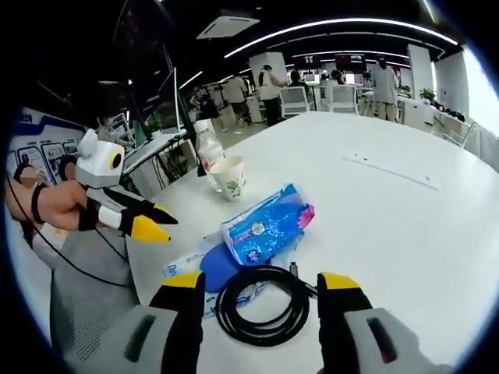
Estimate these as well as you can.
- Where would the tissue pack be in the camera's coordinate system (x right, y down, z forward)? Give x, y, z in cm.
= 1.3, 3.9, 24.4
